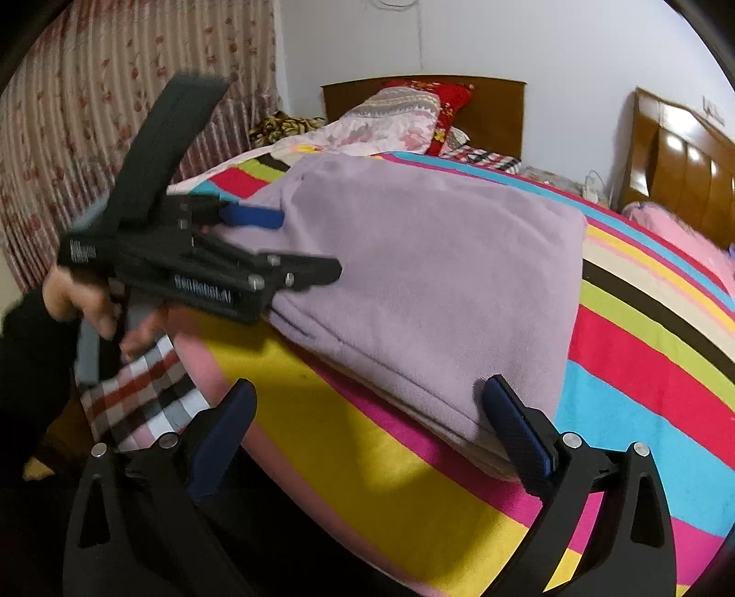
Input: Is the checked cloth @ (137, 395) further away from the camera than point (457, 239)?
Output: yes
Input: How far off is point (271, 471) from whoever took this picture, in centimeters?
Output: 11.3cm
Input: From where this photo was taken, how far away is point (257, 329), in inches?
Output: 7.2in
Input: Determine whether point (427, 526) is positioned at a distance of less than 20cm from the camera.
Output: yes
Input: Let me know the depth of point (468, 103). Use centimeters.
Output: 116.9cm
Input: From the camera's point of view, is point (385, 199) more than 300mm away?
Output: no
